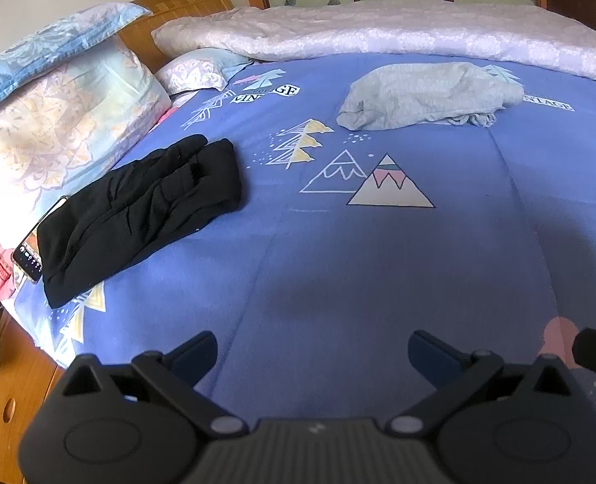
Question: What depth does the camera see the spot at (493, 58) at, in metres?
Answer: Approx. 0.569m.

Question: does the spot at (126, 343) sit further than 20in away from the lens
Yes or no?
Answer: No.

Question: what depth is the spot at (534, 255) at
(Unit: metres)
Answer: Approx. 0.199m.

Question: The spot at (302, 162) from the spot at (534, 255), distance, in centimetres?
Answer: Approx. 27.4cm.

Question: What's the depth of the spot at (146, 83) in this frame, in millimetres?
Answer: Approx. 615mm.

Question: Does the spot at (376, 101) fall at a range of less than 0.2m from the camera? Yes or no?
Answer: No.

